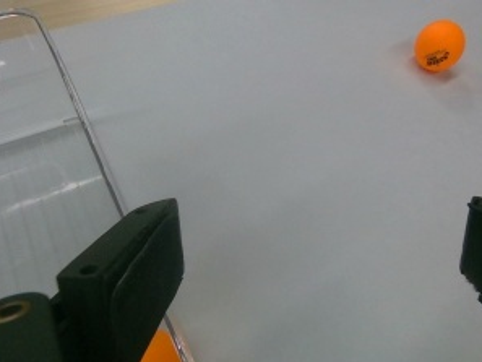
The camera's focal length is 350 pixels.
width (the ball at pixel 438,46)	4 centimetres
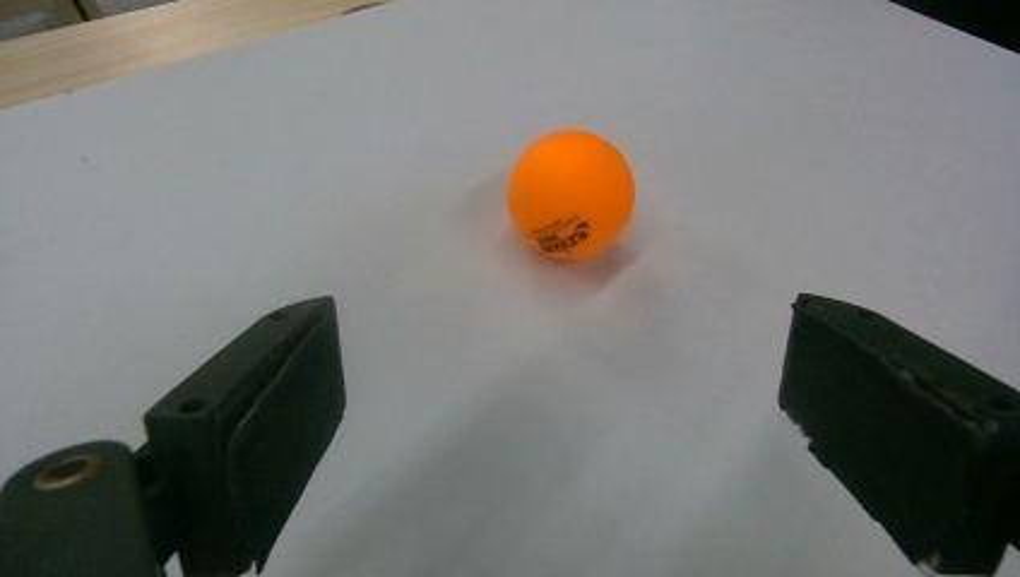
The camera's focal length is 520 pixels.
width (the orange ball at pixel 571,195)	4 centimetres
